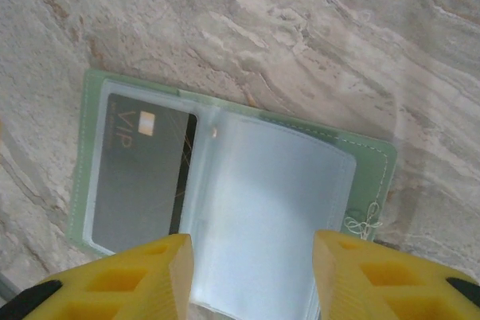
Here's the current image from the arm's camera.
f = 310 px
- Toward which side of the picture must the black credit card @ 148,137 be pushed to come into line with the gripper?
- right
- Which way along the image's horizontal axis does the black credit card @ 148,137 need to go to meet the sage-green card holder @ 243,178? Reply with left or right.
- right
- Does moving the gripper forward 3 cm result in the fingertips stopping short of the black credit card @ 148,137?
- yes
